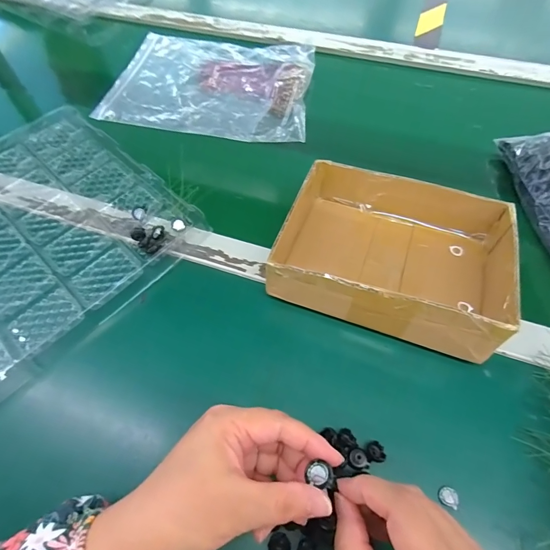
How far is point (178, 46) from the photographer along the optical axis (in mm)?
629

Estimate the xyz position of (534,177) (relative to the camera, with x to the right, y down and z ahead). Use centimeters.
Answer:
(29.2, -11.0, 40.7)

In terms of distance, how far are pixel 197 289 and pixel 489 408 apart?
285mm

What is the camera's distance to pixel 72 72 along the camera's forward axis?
1.195 m

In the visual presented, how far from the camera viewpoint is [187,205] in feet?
1.319

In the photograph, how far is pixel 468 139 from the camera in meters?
0.497

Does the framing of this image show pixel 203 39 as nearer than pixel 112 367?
No

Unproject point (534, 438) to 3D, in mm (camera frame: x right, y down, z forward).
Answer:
(206, 129, 287)

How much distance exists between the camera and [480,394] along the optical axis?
1.031ft

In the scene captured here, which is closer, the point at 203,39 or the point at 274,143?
the point at 274,143

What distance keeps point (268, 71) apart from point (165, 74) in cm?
17.2

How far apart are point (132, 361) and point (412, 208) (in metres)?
0.330

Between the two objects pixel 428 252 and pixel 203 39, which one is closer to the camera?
pixel 428 252

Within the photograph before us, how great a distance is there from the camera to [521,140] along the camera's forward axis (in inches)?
17.20

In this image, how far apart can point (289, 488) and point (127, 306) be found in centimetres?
24.2

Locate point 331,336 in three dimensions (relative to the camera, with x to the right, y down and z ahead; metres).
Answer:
(0.053, 0.058, 0.345)

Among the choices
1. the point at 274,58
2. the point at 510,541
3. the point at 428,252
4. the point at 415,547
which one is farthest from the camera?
the point at 274,58

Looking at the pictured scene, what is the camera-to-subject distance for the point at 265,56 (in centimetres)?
56.6

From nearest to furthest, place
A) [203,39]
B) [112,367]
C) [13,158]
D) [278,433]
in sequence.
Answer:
[278,433]
[112,367]
[13,158]
[203,39]

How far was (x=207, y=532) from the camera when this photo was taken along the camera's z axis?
183mm

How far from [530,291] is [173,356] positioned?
389 millimetres

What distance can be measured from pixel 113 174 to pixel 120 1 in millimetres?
517

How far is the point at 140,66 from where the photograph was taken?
1.992 ft
